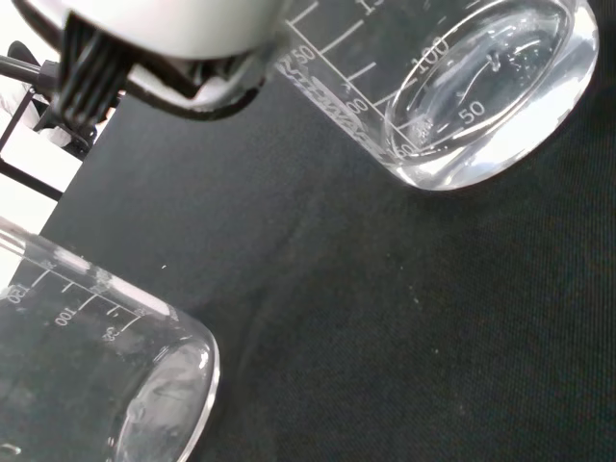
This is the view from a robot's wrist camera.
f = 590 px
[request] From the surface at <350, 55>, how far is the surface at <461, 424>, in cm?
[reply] about 7.8 centimetres
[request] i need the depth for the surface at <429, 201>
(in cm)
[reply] about 15.6 centimetres
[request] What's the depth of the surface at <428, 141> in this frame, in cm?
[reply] about 14.0 centimetres
